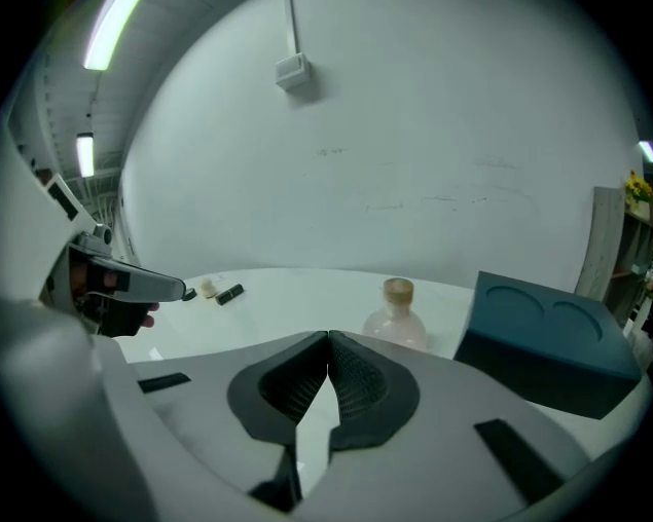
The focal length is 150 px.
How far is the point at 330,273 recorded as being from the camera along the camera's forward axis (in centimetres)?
42.8

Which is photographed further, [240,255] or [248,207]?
[240,255]

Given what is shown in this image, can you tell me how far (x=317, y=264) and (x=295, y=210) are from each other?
0.168 meters

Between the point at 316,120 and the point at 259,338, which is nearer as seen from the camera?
the point at 259,338

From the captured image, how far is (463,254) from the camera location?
1.019 ft

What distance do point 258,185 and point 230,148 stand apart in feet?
0.643

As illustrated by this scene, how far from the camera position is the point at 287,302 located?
0.334m

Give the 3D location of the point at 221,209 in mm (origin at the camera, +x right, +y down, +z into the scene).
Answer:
(-404, -199, 516)

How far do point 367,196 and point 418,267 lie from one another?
8.58 inches

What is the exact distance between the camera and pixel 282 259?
0.491m

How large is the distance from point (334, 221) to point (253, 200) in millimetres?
279

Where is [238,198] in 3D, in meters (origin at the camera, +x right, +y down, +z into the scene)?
(-0.305, -0.214, 0.472)

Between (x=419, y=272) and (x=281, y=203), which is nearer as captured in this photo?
(x=419, y=272)

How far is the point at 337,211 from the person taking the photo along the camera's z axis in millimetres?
382

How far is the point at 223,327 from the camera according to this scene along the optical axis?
0.272m

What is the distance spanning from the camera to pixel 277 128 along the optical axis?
1.146 feet

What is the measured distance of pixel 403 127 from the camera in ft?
0.863
